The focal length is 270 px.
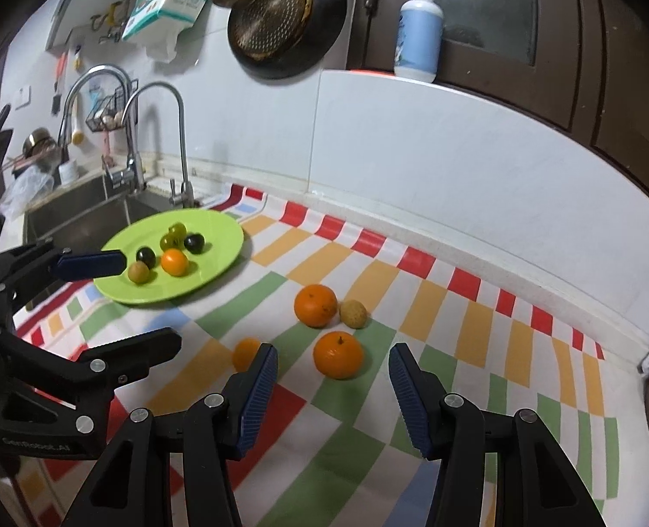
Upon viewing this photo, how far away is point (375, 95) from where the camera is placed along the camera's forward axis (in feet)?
0.994

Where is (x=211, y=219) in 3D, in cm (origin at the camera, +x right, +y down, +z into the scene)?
(-17.3, -6.9, 38.1)

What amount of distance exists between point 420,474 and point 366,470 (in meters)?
0.041

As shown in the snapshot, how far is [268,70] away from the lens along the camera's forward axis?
33.1 cm

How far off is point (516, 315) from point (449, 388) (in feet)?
0.569

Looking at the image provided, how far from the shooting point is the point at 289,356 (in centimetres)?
22.2

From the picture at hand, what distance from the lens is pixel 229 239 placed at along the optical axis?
34.0 cm

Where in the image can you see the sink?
(69, 213)

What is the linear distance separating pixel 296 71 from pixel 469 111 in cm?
25.1

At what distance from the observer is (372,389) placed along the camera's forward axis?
0.202 metres

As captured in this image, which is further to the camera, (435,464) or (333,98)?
(333,98)

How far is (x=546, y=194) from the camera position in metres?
0.244

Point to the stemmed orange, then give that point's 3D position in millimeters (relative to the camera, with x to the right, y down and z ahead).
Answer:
[338,354], at (10, 69, 195)

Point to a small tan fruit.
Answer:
(353,313)

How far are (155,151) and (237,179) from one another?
391 millimetres

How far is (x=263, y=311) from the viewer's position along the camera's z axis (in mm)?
263

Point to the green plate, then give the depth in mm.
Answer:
(216, 235), 354 mm

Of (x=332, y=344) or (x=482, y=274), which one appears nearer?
(x=332, y=344)

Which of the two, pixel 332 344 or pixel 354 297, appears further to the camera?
pixel 354 297

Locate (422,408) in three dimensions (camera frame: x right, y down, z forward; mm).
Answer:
(31, 46, 71)

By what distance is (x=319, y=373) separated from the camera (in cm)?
21.1
